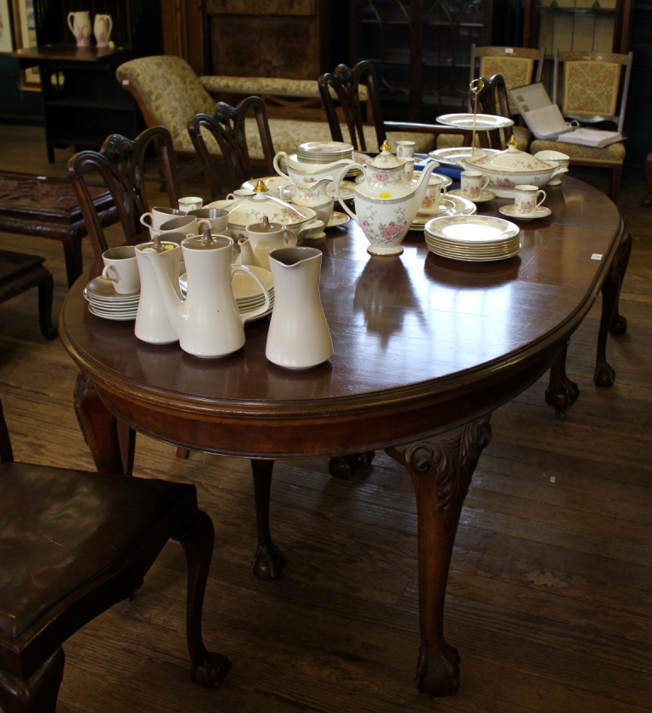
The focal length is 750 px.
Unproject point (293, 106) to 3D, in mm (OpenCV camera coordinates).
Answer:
(-216, -1656, 4980)

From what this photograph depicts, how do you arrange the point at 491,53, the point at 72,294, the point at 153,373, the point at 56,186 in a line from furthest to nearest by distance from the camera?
1. the point at 491,53
2. the point at 56,186
3. the point at 72,294
4. the point at 153,373

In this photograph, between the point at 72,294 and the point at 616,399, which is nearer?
the point at 72,294

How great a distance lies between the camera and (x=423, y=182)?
5.18ft

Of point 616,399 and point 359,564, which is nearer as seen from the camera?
point 359,564

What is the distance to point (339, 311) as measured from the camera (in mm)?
1371

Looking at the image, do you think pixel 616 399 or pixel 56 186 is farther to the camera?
pixel 56 186

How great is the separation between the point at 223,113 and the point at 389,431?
150 cm

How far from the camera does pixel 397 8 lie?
499cm

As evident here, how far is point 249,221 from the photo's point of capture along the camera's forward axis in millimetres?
1580

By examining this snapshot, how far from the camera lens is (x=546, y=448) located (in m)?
2.21

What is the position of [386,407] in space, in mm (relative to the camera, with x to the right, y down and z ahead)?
(87, 73, 1083)

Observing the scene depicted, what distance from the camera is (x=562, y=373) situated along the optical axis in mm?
2355

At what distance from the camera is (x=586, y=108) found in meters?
4.65

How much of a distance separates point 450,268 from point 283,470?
0.84 meters

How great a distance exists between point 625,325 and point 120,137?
2010mm

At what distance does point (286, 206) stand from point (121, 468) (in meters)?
0.66

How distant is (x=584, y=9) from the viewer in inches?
186

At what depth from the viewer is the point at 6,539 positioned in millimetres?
1166

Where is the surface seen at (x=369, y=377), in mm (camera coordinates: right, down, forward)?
(66, 31, 1128)

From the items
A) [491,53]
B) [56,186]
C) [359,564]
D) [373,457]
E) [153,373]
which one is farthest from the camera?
[491,53]

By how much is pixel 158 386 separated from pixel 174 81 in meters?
3.96

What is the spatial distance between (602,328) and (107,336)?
1766 mm
